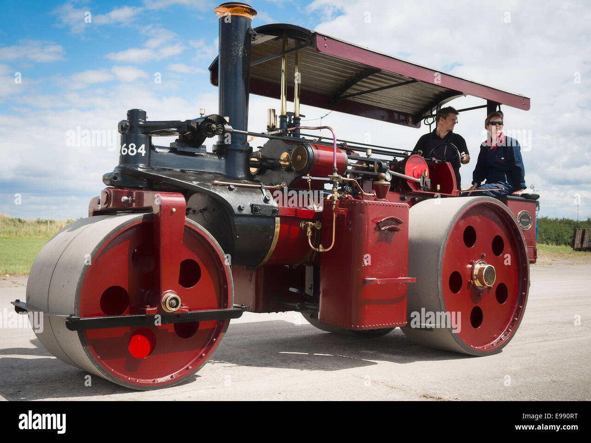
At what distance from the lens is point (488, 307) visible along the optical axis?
5.28m

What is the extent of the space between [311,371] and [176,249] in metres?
1.51

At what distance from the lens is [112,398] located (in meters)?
3.42

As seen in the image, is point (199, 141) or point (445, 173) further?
point (445, 173)

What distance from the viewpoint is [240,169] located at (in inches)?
185

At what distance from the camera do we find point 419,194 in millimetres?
5615

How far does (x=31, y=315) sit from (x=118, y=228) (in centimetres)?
86

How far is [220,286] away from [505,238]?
307 centimetres

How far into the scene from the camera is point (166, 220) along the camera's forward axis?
3618 mm

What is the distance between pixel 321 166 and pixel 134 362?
216 centimetres

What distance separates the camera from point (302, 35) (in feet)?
15.7

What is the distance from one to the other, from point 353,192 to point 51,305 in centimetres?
279

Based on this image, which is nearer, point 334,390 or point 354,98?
point 334,390

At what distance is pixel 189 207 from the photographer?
4547 mm

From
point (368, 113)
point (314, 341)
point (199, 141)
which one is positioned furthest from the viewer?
point (368, 113)

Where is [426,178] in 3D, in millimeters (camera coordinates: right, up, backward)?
(1335, 441, -5634)

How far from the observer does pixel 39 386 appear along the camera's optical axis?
3.78 m

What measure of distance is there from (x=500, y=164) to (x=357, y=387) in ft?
11.8

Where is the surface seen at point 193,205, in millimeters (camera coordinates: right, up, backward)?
(-830, 129, -4524)

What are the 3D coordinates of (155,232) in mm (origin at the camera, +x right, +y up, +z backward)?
(-918, -71, -3651)

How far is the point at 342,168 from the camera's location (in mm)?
4853
